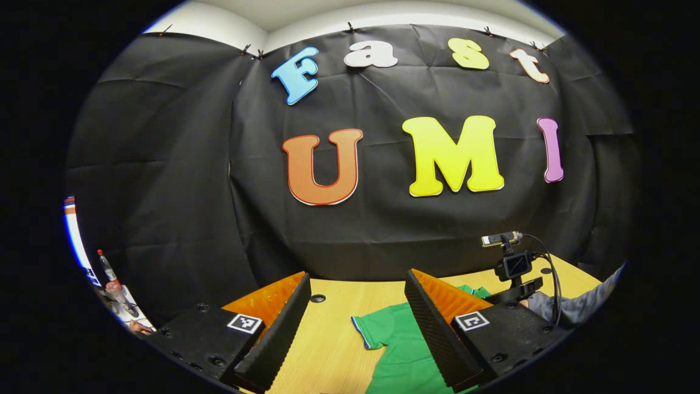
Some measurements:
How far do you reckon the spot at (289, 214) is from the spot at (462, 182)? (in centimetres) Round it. I get 63 centimeters.
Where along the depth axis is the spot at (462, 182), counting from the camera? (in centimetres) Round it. Close to 56 centimeters.
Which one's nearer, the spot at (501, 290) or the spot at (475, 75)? Pretty sure it's the spot at (501, 290).
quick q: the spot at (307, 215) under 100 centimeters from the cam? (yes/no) yes
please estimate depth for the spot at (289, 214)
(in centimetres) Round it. The camera is 71 centimeters from the spot at (289, 214).
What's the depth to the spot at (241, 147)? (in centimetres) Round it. 70 centimeters or so.
